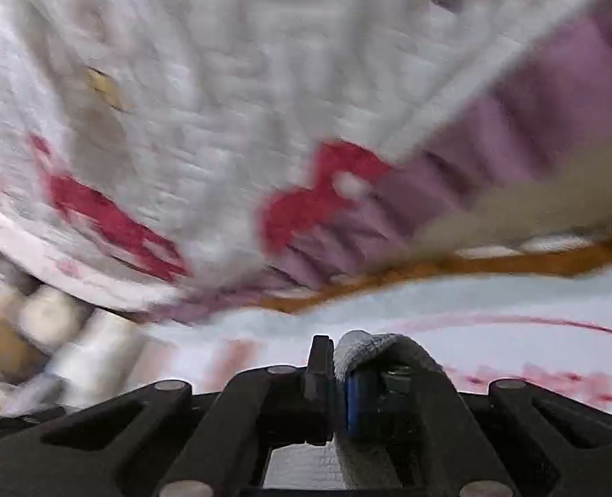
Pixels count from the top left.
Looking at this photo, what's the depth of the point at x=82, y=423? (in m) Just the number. 0.076
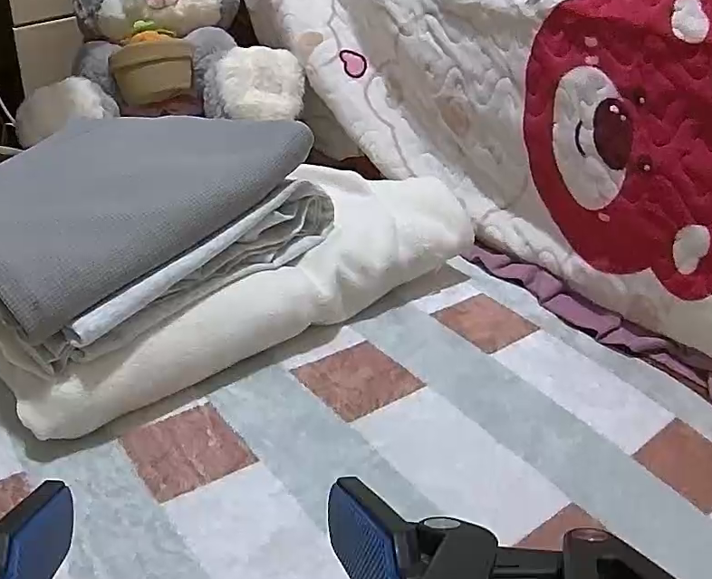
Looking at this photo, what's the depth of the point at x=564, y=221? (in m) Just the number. 0.567
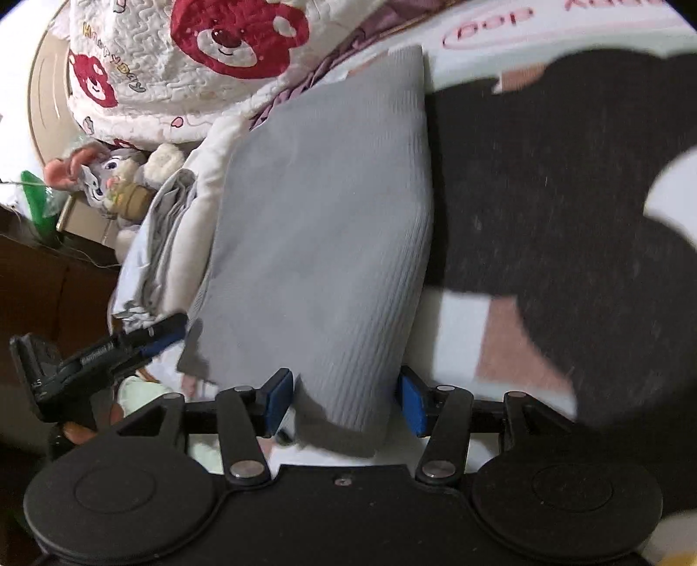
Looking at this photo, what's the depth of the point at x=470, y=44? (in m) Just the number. 0.192
